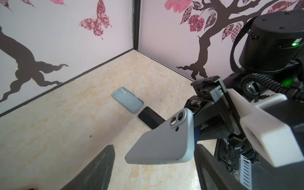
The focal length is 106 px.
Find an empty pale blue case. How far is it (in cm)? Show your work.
Position in the image: (128, 100)
Opposite edges: (116, 90), (140, 109)
Apparent size = √((140 − 116)² + (109 − 90)²) = 31 px
True size ≈ 15.3 cm
Distance from the camera = focal length × true size / apparent size = 106 × 15.3 / 31 = 52.3 cm
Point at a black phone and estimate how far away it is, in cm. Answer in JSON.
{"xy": [150, 117], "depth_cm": 46.4}
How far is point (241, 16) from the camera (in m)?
0.483
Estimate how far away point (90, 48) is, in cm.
59.8
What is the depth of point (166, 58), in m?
0.801
